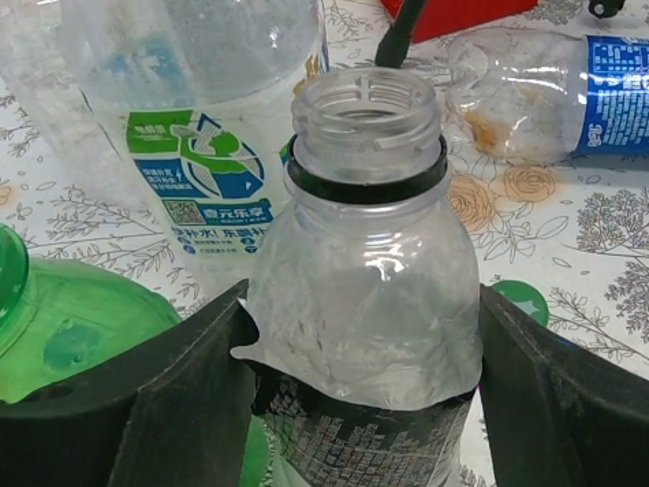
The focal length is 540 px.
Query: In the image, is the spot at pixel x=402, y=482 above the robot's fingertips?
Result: no
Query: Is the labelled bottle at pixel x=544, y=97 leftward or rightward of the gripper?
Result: right
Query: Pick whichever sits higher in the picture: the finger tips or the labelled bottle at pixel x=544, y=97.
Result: the labelled bottle at pixel x=544, y=97
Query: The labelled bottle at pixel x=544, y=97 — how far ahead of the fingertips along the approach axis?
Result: 13.8 cm
